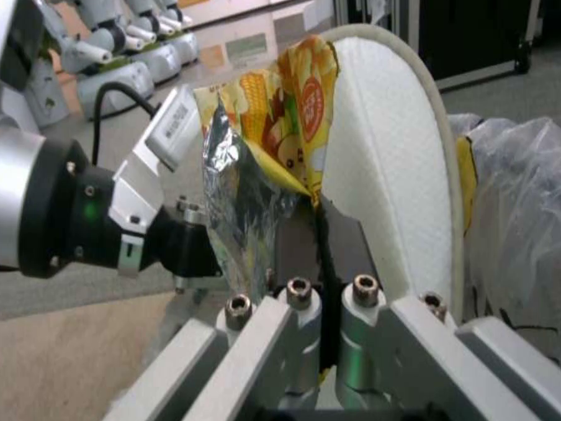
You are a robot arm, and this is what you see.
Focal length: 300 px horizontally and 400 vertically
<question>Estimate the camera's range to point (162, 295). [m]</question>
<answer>0.727 m</answer>
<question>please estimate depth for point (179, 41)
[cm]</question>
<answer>330.2 cm</answer>
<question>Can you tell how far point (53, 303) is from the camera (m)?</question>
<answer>0.782 m</answer>
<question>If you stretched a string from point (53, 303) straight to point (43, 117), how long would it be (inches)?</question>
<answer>84.9 in</answer>
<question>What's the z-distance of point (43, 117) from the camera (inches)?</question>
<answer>93.4 in</answer>
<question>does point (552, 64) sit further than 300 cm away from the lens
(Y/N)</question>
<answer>N</answer>
